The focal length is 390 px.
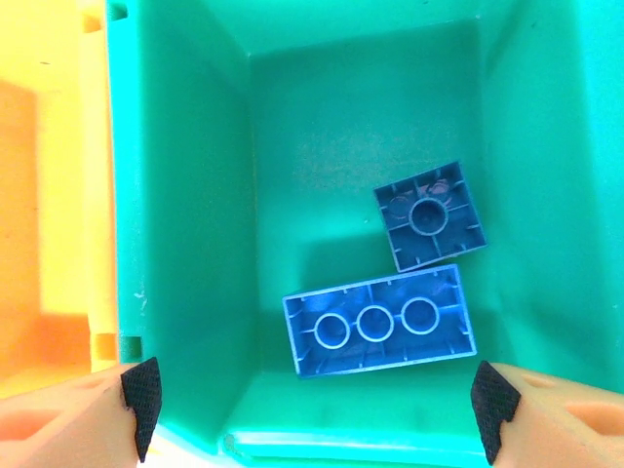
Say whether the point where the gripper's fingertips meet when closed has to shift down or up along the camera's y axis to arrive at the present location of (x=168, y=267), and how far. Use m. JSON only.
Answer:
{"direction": "up", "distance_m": 0.027}

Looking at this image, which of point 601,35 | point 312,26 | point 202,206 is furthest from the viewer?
point 312,26

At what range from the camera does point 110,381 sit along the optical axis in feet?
0.258

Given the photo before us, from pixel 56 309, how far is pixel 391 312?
0.562 ft

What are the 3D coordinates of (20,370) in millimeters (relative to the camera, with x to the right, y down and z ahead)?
(-146, 67, 190)

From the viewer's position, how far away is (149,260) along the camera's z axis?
9.9 centimetres

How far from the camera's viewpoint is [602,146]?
0.078m

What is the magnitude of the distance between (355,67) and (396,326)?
10.8 centimetres

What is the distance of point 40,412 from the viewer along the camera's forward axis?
0.229ft

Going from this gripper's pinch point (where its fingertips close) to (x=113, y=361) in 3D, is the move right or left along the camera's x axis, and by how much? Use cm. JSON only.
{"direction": "left", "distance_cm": 5.3}

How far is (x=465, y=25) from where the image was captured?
15.2 centimetres

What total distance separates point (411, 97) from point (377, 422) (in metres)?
0.124

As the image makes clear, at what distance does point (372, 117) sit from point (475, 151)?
43 mm

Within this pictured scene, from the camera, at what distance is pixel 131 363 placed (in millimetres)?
98

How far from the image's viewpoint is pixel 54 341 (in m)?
0.196

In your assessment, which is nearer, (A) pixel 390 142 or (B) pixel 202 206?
(B) pixel 202 206

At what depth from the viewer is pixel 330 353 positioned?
144mm

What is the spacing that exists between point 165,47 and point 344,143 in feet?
0.256

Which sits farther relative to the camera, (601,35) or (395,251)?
(395,251)

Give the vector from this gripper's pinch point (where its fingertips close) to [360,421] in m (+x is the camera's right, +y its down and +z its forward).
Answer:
(0.015, 0.026, 0.034)

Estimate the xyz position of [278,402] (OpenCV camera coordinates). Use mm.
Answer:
(-13, 61, 142)

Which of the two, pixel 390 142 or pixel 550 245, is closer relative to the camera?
pixel 550 245

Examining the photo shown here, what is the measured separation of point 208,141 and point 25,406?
9.1cm

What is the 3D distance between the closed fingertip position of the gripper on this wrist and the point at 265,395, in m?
0.062

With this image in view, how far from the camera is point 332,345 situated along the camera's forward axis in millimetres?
138

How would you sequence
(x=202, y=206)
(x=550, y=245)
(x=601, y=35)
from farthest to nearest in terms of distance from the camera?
(x=202, y=206), (x=550, y=245), (x=601, y=35)

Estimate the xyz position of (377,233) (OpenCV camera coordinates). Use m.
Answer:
(0.027, -0.002, 0.159)
